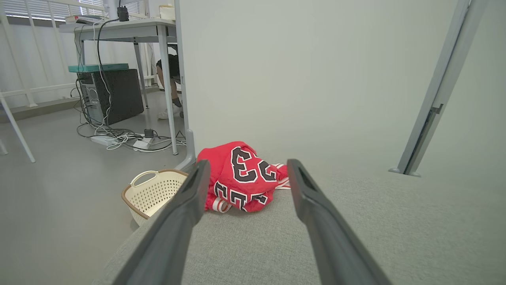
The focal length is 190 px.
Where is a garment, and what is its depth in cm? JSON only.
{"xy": [245, 180], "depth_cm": 30.5}
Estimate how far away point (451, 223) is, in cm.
30.0
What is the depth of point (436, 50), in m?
0.584
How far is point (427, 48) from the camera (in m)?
0.591
